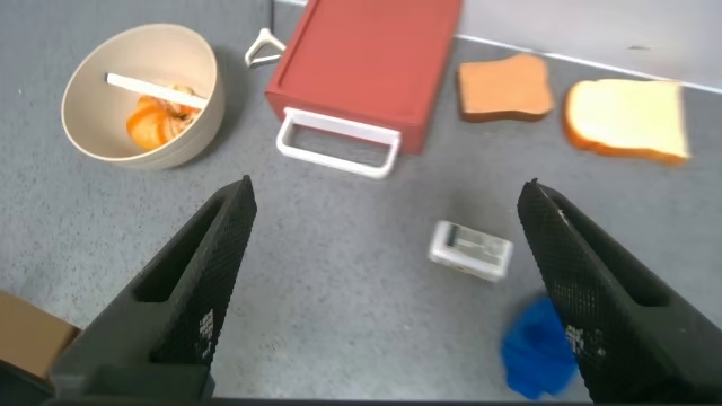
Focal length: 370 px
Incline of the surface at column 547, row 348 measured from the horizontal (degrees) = 11
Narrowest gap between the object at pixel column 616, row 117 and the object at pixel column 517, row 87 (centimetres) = 1.5
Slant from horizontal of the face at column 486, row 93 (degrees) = 0
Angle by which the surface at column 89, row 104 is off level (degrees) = 62
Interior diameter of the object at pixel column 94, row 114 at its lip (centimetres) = 18.7
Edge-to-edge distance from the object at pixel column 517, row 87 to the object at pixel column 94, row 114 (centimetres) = 28.9
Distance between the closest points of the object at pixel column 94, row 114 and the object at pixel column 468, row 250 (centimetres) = 28.9
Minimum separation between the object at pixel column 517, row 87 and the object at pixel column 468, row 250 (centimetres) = 14.6
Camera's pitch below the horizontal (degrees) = 69
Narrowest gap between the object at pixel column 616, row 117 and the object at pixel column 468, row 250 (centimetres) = 16.5
